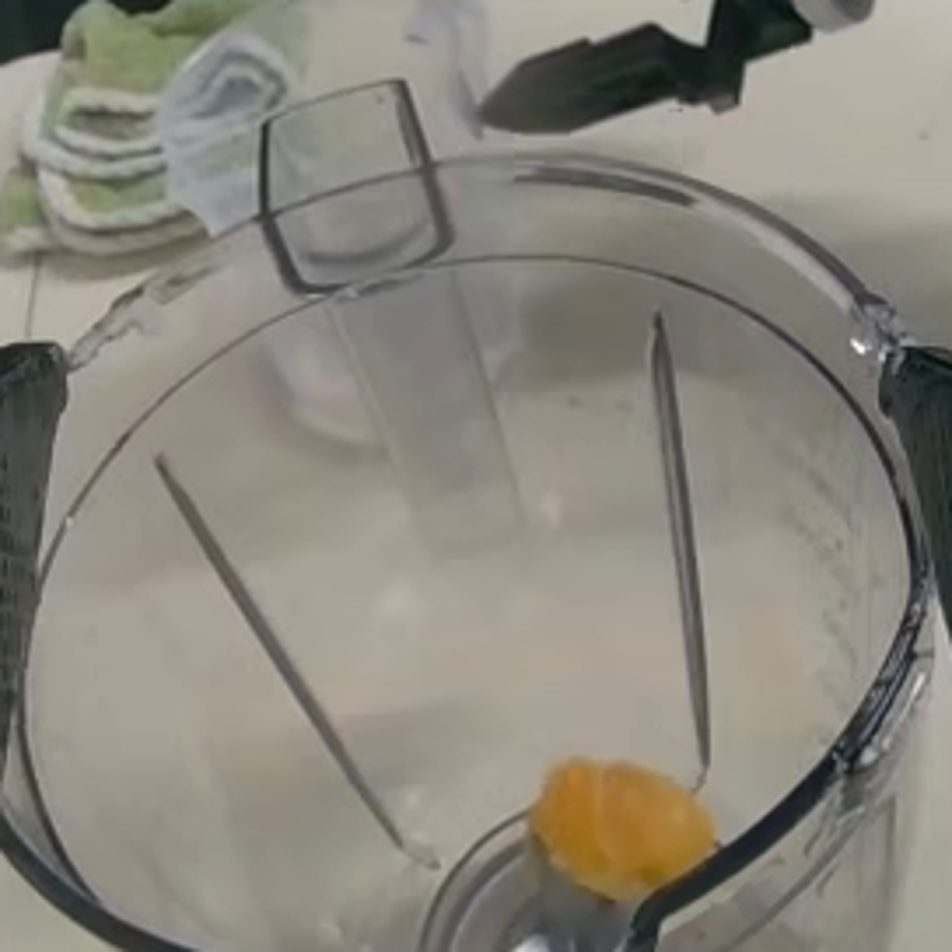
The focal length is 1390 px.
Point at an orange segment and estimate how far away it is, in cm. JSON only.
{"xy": [621, 827], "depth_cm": 27.0}
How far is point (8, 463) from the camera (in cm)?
9.0
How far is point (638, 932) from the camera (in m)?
0.13
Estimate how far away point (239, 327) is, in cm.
23.3
